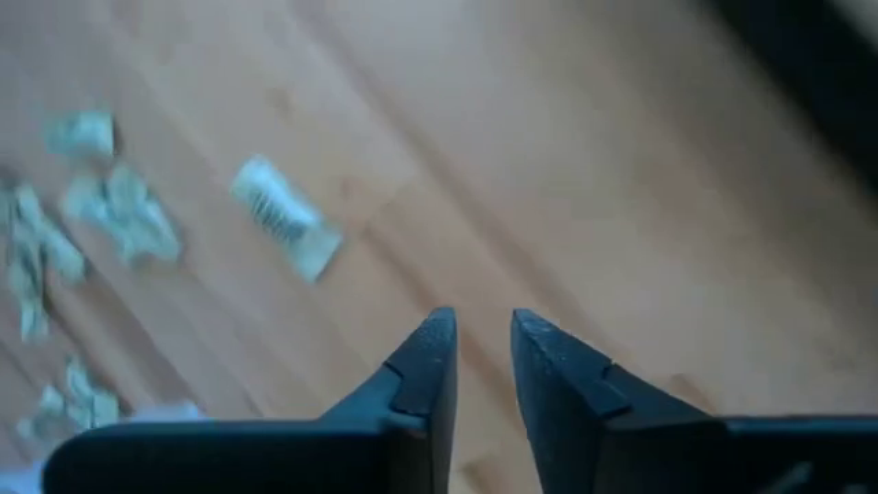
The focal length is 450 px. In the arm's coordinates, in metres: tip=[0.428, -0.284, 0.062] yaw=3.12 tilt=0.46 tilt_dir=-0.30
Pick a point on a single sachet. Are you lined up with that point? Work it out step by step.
Single sachet: at (284, 217)
Where the gripper would land: (550, 262)
Gap right in the picture ≈ -0.120 m
Gap up in the picture ≈ 0.009 m
Picture right, in the arm's axes = (cos(yaw), sin(yaw)) = (cos(3.12), sin(3.12)) = (-1.000, 0.022)
Picture up, in the arm's axes = (-sin(yaw), cos(yaw)) = (-0.022, -1.000)
Move = gap right × picture right + gap up × picture up = -0.120 × (-1.000, 0.022) + 0.009 × (-0.022, -1.000) = (0.120, -0.012) m
Target = tip + move = (0.428, -0.284) + (0.120, -0.012) = (0.548, -0.296) m
Distance to move = √(0.120² + (-0.012)²) = 0.121 m
Lined up (within 0.02 m)? 0.121 ≥ 0.02, so no
